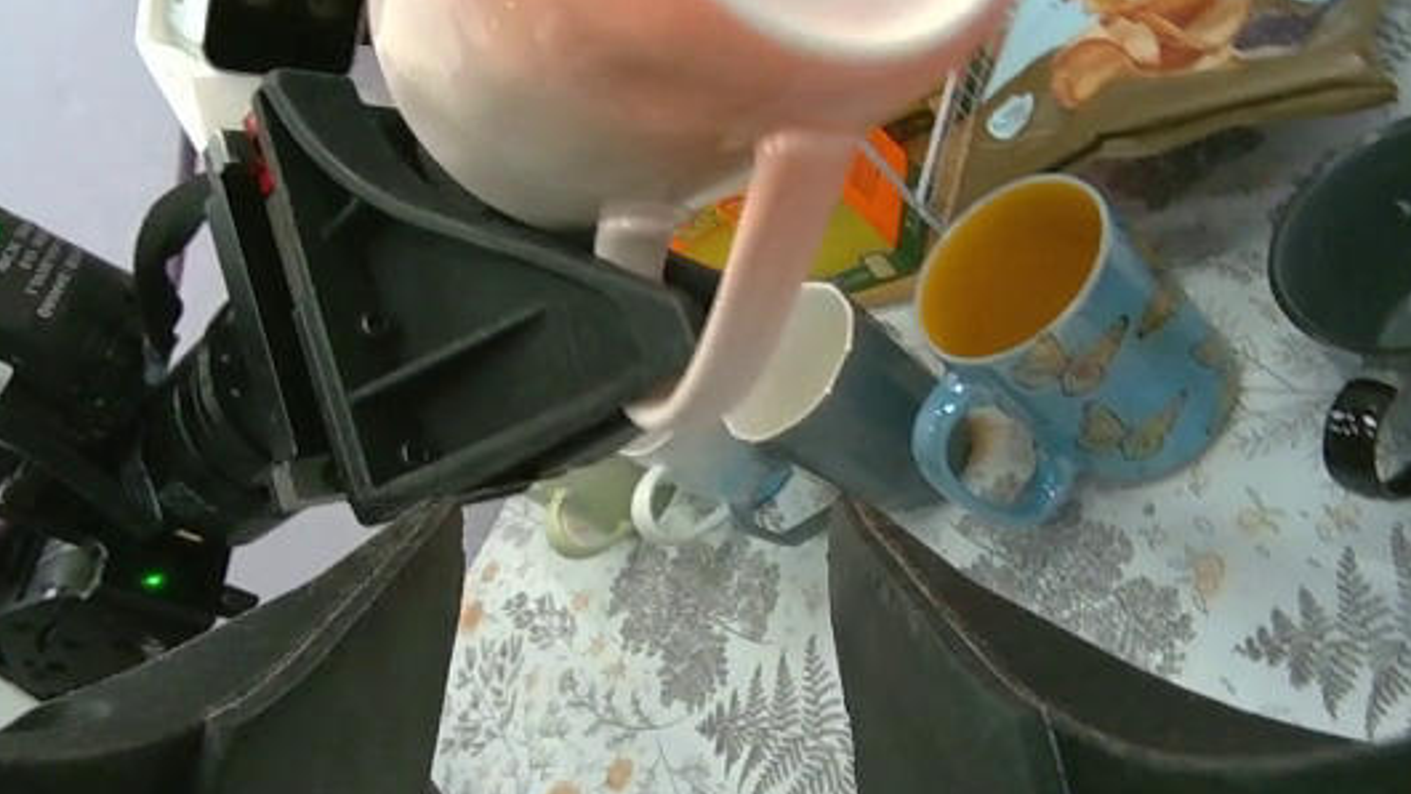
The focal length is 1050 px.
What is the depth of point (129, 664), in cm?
30.7
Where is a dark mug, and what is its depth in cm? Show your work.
Position in the image: (1388, 249)
Edges: (1387, 129), (1387, 496)
Size in pixels = 496 - 129 = 367 px
True size ≈ 12.2 cm
Depth = focal length · true size / size in pixels = 1050 · 12.2 / 367 = 34.9 cm
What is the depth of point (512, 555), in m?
0.815
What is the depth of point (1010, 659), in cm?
8.8
